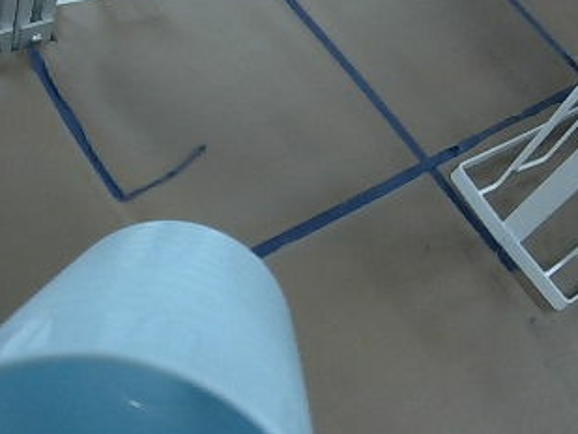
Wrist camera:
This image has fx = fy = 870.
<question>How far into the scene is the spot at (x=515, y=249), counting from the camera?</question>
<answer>664 millimeters.</answer>
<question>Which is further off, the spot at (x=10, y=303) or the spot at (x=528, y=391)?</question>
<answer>The spot at (x=528, y=391).</answer>
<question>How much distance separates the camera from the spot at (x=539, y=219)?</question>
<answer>636 millimeters.</answer>
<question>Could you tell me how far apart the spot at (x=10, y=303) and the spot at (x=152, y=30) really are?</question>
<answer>255 millimeters.</answer>
